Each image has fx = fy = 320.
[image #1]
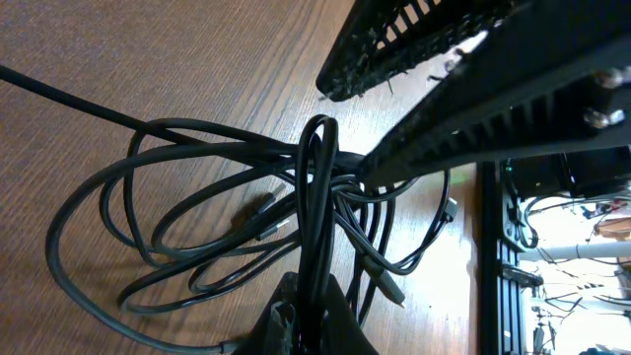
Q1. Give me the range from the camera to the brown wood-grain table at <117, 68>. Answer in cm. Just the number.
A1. 19.9

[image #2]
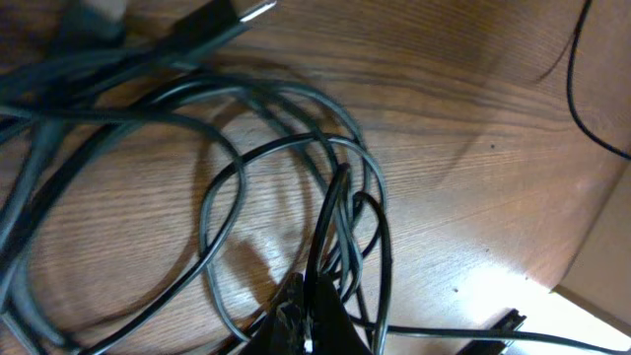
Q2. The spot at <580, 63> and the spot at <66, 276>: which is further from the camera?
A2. spot at <580, 63>

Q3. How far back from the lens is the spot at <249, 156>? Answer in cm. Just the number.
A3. 11.5

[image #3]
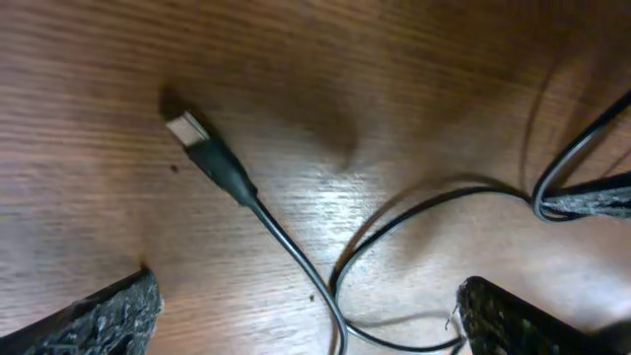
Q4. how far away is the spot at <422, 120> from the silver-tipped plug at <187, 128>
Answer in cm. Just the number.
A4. 7.3

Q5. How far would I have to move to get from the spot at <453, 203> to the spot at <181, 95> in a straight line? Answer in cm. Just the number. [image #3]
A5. 11.3

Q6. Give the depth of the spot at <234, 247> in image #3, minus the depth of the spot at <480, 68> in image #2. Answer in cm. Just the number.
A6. -8.2

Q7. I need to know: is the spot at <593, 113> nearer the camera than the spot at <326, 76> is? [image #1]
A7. Yes

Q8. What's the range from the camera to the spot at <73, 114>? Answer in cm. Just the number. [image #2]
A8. 7.8

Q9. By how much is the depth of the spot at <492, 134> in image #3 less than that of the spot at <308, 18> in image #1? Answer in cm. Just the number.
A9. 19.5

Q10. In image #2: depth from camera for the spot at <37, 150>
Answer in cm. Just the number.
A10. 7.8

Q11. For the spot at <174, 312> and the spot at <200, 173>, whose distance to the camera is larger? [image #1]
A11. spot at <200, 173>

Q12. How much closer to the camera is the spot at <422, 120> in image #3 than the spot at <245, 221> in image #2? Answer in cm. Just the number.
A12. 2.1

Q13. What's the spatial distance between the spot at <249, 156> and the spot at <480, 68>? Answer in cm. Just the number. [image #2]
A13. 14.8

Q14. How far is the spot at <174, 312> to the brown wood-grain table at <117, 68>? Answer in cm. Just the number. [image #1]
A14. 15.3

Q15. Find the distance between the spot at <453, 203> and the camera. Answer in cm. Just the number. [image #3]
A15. 13.6

